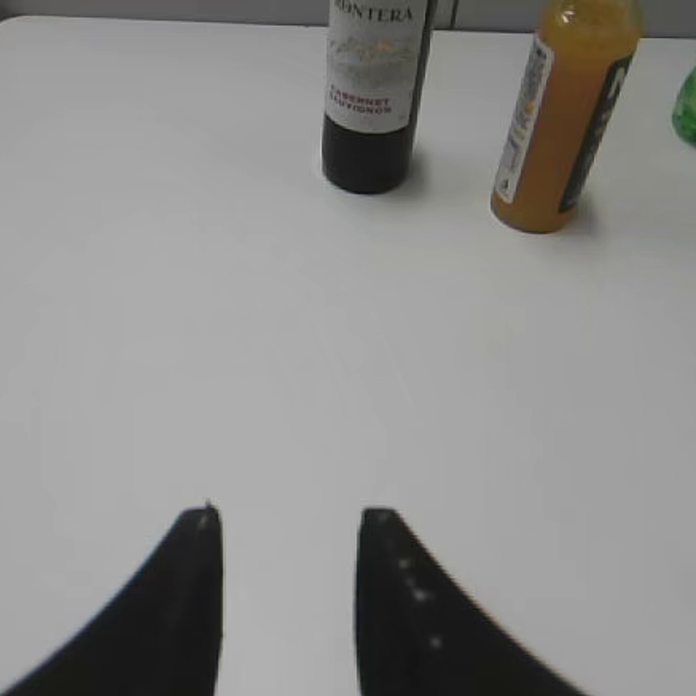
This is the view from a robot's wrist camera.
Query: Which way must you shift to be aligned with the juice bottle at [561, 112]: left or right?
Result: Right
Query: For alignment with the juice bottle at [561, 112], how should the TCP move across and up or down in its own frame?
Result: Right 5.7 in, then up 2.0 in
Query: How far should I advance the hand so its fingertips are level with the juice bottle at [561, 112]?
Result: 13.0 in
